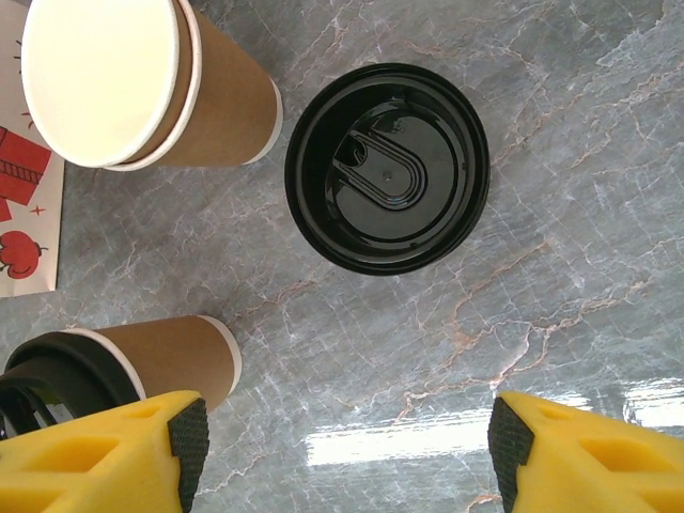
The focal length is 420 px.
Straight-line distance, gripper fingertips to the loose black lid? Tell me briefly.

The gap is 5 inches.

